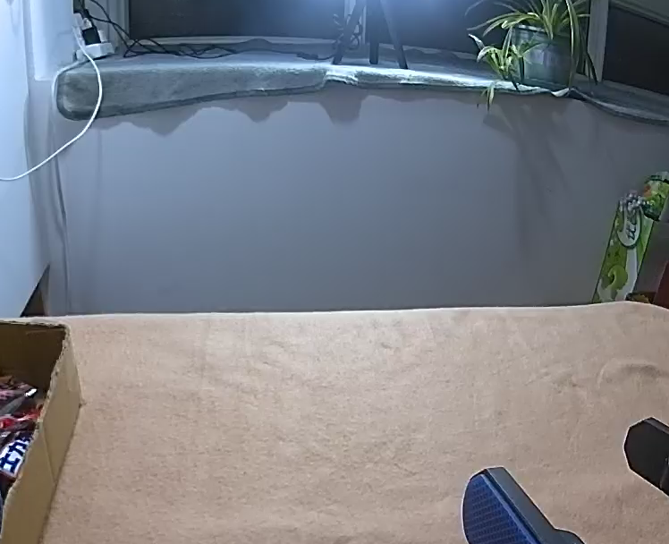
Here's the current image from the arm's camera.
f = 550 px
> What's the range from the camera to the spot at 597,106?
0.955 m.
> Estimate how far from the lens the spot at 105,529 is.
0.276 m.
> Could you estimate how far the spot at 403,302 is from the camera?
1.031 m.
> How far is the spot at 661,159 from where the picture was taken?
1.038 m.
